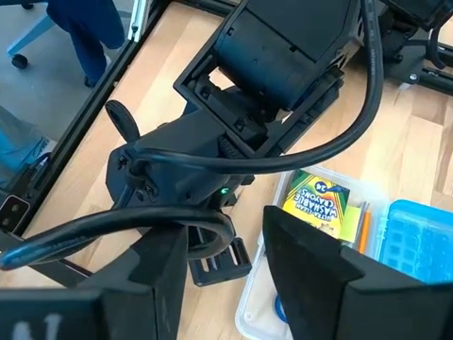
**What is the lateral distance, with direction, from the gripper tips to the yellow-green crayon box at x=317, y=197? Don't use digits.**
thirteen centimetres to the right

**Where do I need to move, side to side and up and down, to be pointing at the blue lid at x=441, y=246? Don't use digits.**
twenty-nine centimetres to the right, then sixteen centimetres down

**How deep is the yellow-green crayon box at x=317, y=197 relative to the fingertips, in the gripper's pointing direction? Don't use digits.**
twenty-four centimetres

